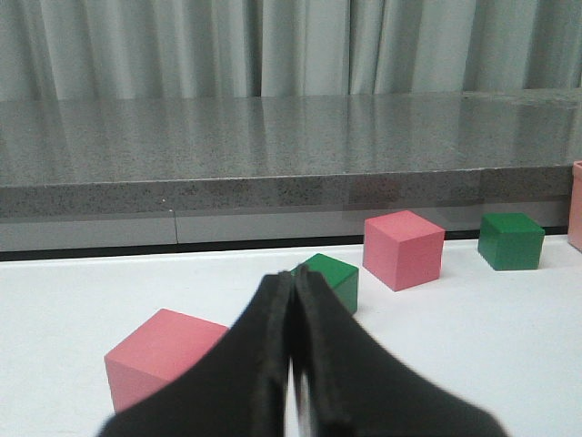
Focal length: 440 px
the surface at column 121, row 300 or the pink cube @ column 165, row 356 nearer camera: The pink cube @ column 165, row 356.
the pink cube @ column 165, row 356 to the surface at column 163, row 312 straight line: 5 cm.
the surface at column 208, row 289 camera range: 48 cm.
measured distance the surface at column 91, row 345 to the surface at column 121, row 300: 7 cm.
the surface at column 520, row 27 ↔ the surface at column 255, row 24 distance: 66 cm.
